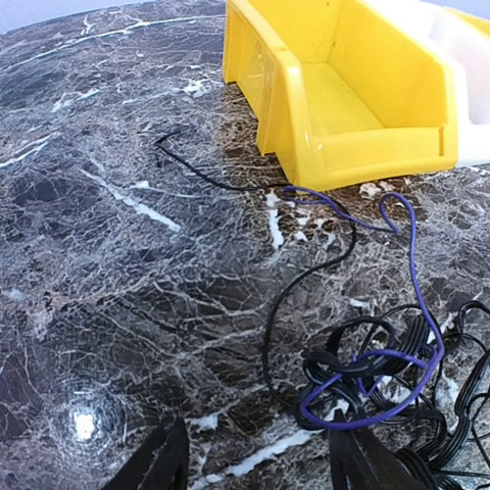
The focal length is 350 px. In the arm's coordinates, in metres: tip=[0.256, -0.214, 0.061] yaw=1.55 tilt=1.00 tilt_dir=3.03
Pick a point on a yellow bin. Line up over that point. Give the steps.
Yellow bin: pixel (352, 102)
Going straight down, the gripper lands at: (244, 438)
Offset right in the picture ≈ 0.089 m
Offset up in the picture ≈ 0.240 m
Picture right, in the arm's axes = (cos(yaw), sin(yaw)) = (cos(1.55), sin(1.55)) = (0.021, 1.000)
Picture up, in the arm's axes = (-sin(yaw), cos(yaw)) = (-1.000, 0.021)
Move = offset right × picture right + offset up × picture up = 0.089 × (0.021, 1.000) + 0.240 × (-1.000, 0.021) = (-0.238, 0.094) m
Goal = tip + move = (0.256, -0.214) + (-0.238, 0.094) = (0.018, -0.120) m
Distance to move = √((-0.238)² + 0.094²) = 0.256 m
Lined up to begin with (within 0.02 m)? 0.256 ≥ 0.02, so no
